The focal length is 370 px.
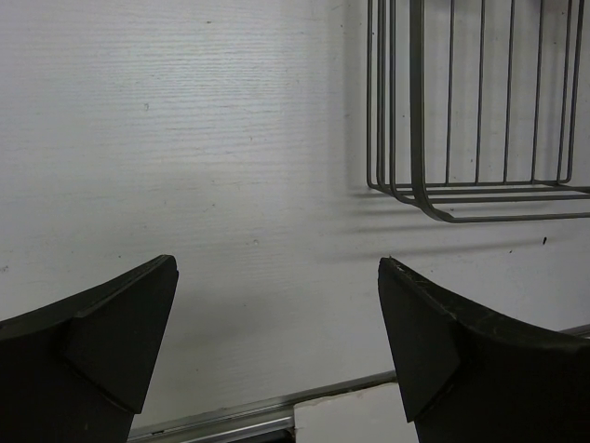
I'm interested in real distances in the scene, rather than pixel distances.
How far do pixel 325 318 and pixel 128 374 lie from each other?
0.218m

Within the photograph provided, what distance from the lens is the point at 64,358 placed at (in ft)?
0.249

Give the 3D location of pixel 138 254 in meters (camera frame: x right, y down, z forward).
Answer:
(-0.113, 0.024, 0.259)

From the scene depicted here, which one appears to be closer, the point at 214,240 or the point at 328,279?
the point at 214,240

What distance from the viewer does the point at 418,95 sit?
0.627 feet

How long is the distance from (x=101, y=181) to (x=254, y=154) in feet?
0.357

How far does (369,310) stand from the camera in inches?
12.58

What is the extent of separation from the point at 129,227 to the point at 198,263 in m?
0.055

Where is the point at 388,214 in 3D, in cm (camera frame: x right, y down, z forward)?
(8.0, -0.6, 31.5)

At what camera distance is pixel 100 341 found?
91mm

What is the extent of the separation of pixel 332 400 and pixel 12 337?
29.4 centimetres

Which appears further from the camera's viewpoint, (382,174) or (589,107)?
(589,107)

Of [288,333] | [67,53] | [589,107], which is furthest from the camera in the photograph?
[589,107]

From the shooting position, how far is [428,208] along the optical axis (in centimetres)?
19.8

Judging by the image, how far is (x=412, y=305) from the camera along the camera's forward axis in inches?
4.27

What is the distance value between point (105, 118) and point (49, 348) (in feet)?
0.698

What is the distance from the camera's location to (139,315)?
0.372 ft

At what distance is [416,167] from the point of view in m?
0.193

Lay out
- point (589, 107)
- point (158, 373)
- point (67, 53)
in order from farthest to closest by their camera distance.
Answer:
point (589, 107) > point (158, 373) > point (67, 53)

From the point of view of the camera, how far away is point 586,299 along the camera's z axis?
1.304ft

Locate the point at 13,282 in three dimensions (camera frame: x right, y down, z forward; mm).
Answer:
(-188, 41, 238)

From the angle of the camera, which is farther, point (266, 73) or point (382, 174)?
point (382, 174)

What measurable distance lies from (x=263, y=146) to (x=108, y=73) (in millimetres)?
116
